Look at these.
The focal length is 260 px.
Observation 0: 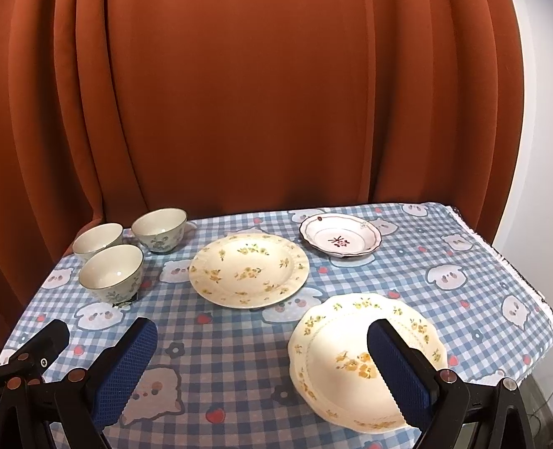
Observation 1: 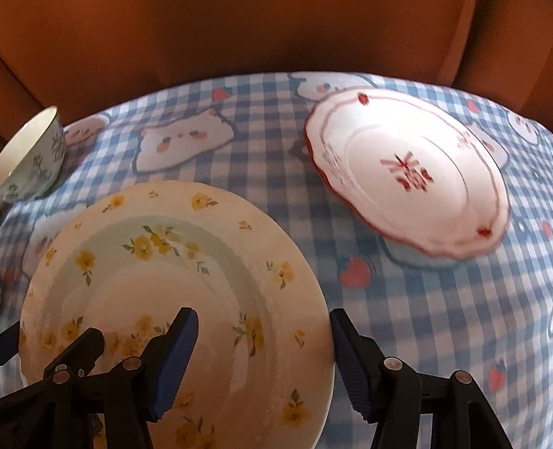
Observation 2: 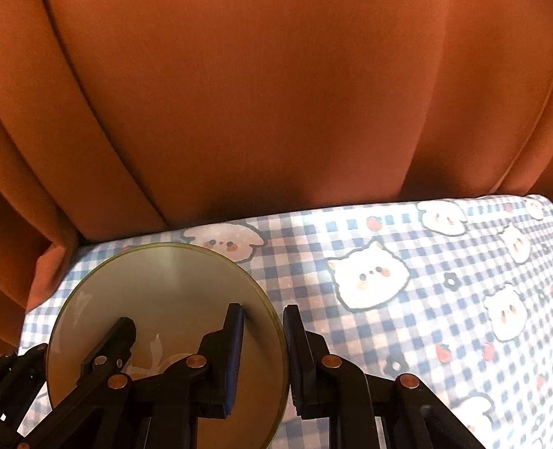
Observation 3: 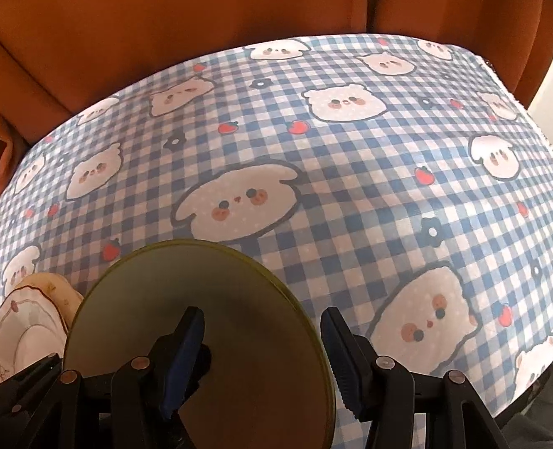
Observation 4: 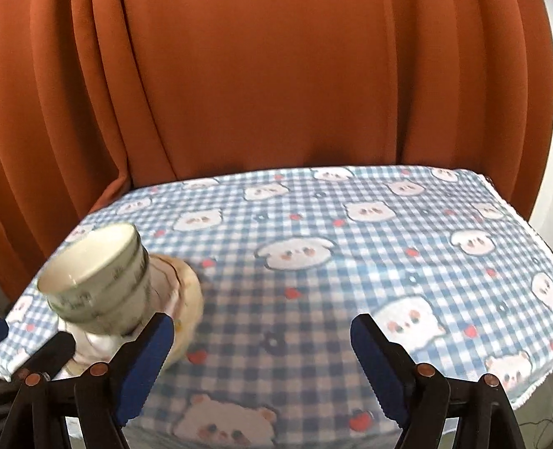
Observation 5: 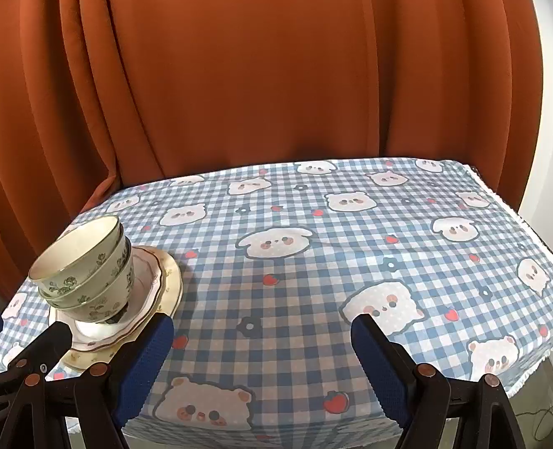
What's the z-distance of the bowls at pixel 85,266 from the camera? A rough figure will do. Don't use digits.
one hundred eighty millimetres
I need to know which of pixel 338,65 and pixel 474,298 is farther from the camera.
pixel 338,65
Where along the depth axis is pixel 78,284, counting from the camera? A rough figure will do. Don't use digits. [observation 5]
one hundred seventy-seven millimetres
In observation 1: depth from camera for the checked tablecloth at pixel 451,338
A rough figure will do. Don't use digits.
one hundred twenty-seven millimetres
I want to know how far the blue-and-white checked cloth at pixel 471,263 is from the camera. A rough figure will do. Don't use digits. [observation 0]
four hundred eighty millimetres
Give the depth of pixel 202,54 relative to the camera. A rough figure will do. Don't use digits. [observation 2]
one hundred seventy millimetres
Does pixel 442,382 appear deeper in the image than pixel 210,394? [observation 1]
no
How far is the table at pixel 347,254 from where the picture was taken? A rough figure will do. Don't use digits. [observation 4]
three hundred seventy-five millimetres
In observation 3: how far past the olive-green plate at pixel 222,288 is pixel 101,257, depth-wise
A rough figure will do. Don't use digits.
one hundred millimetres
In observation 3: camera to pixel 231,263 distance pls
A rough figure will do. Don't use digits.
one hundred seven millimetres
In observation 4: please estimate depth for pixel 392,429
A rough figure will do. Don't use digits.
one hundred sixty-two millimetres
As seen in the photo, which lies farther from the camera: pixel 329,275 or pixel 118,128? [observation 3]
pixel 118,128
